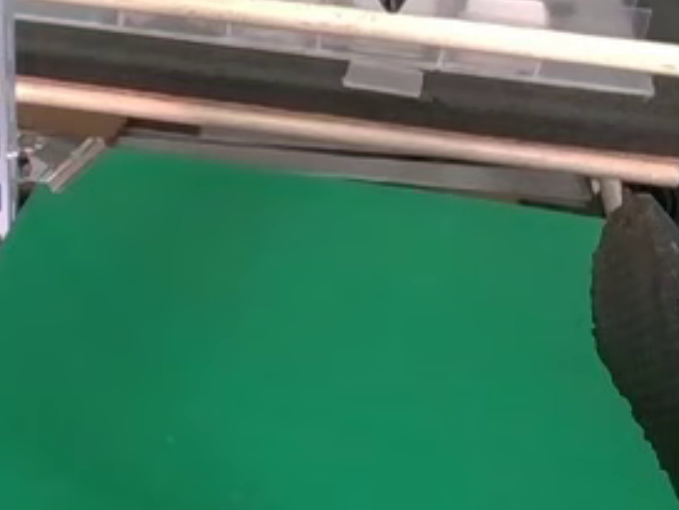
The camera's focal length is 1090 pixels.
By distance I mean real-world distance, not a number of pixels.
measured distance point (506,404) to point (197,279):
8.0 inches.
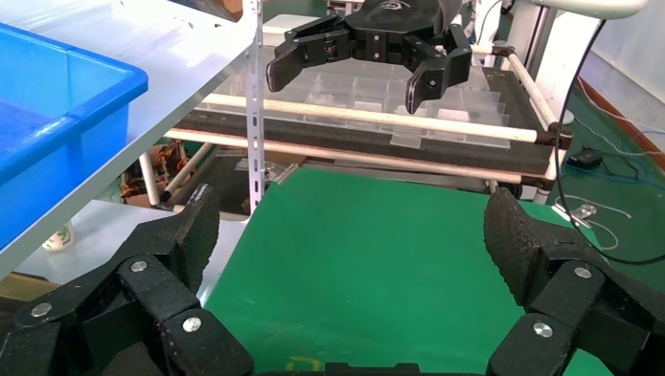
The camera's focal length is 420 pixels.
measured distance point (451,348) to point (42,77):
20.3 inches.
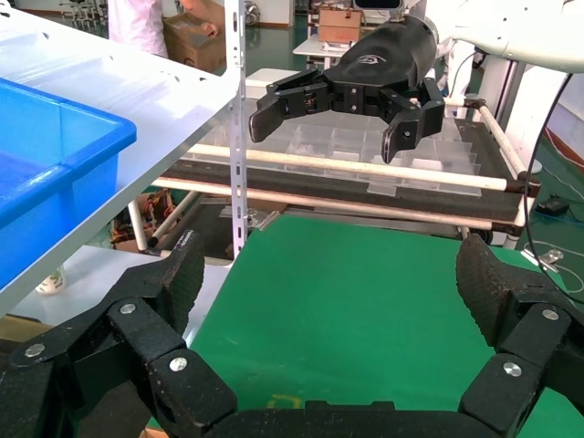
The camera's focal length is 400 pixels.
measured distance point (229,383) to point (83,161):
13.1 inches.
